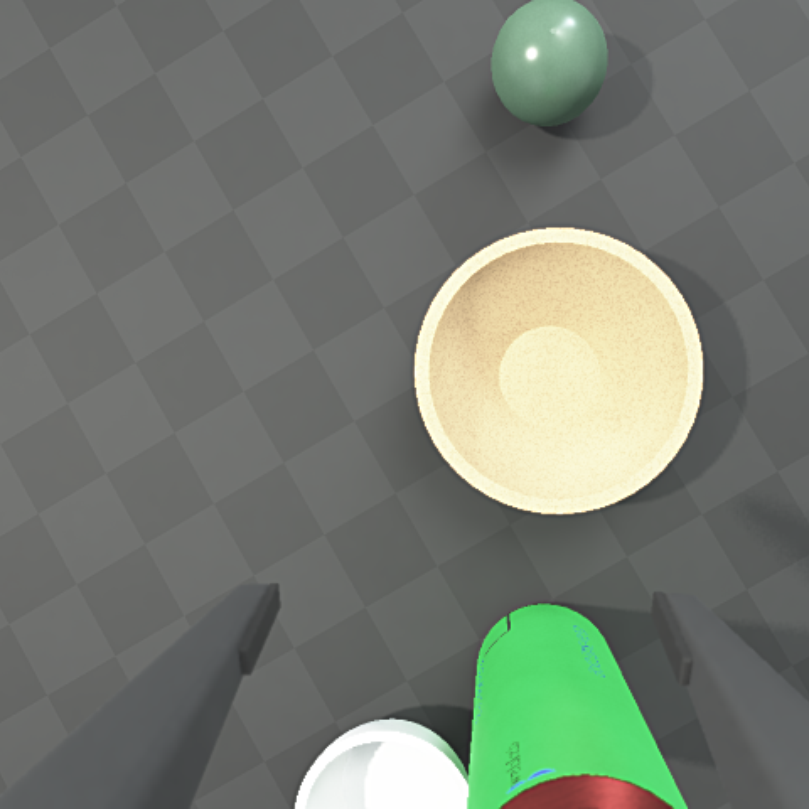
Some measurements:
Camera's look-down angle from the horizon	82°
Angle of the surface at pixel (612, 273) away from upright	32°
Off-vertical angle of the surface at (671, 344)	29°
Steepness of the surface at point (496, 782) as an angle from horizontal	90°
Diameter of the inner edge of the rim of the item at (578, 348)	0.089 metres
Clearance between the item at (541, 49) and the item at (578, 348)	0.046 metres
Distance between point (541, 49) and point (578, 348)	0.107 metres
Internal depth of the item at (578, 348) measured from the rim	0.033 metres
